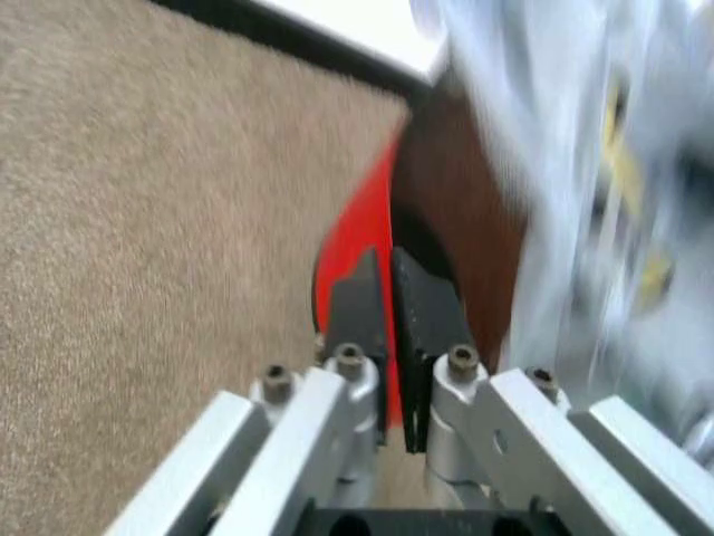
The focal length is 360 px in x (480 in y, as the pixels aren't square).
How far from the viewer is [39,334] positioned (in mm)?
310

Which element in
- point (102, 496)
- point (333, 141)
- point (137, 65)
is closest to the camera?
point (102, 496)

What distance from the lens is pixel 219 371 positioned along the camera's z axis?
1.255ft

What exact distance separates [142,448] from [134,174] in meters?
0.208

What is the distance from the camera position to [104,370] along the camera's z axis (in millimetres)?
330

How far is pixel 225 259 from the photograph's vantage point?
0.412 metres

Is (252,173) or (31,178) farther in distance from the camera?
(252,173)

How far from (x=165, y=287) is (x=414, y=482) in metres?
0.339

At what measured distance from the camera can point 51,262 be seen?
0.326 metres

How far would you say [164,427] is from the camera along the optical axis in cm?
34.5

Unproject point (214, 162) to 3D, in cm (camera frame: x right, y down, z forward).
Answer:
(-16.7, -9.5, 42.9)

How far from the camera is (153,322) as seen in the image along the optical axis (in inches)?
14.17

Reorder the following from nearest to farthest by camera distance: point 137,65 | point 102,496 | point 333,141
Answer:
point 102,496 < point 137,65 < point 333,141

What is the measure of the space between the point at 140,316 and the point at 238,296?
9.8 centimetres

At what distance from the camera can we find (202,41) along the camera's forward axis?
1.481ft

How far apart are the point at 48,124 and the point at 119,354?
183 mm

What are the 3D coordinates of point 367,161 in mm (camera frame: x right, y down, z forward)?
(20, -126, 565)

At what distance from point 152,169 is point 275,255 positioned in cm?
15.0

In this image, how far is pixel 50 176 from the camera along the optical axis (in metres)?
0.340

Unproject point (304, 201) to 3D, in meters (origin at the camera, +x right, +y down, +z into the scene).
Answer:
(-0.068, -0.068, 0.484)

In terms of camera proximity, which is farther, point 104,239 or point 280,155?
point 280,155

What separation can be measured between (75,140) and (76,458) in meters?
0.227
